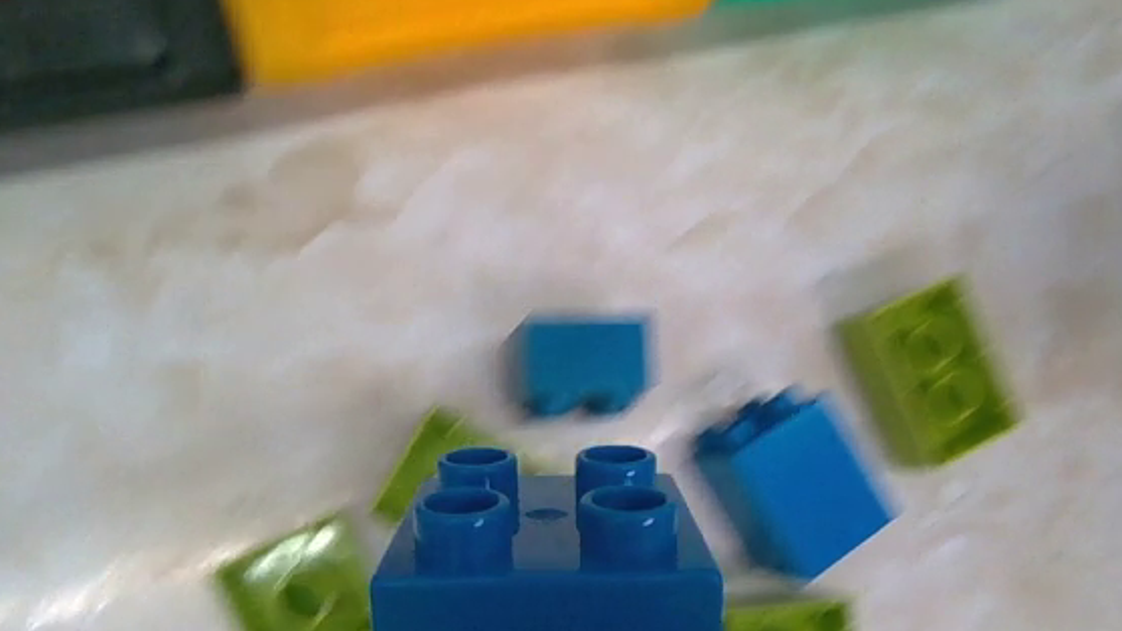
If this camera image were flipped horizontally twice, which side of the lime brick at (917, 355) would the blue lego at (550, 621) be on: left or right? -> left
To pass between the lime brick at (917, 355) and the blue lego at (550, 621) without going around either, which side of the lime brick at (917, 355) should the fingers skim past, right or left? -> left
